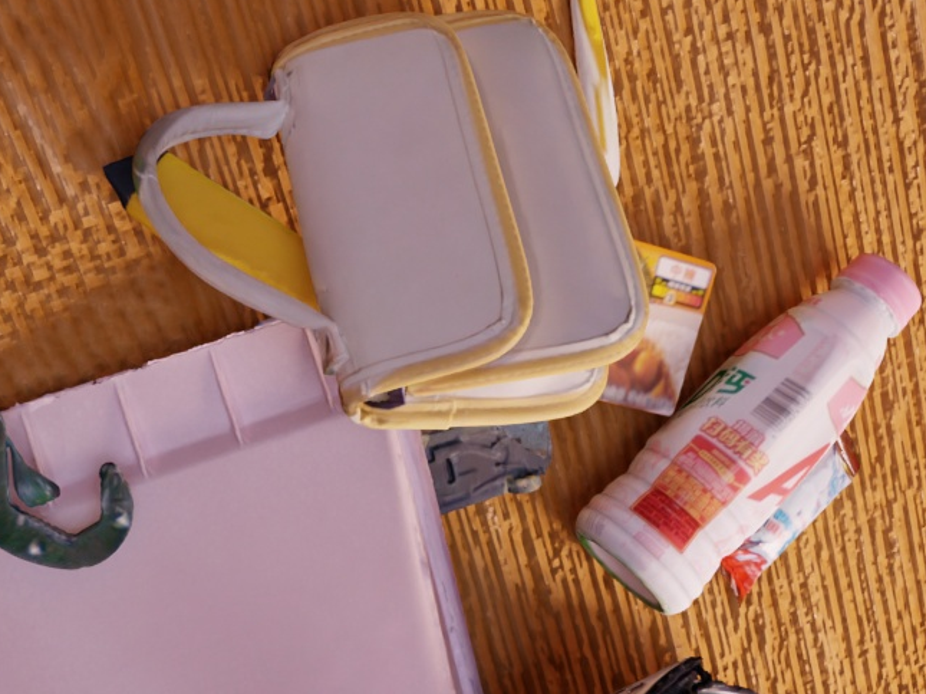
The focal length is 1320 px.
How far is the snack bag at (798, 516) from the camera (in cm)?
67.3
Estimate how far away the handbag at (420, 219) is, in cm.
50.1
